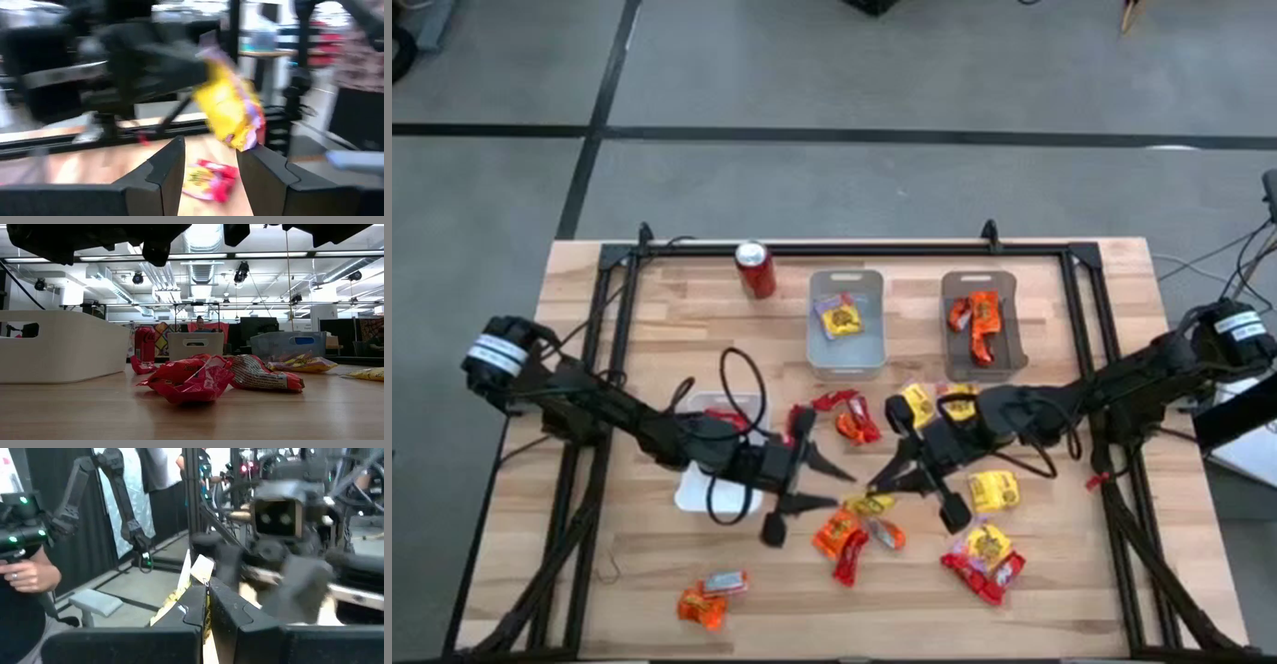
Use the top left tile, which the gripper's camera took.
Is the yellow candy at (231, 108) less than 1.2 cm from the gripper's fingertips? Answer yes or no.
No
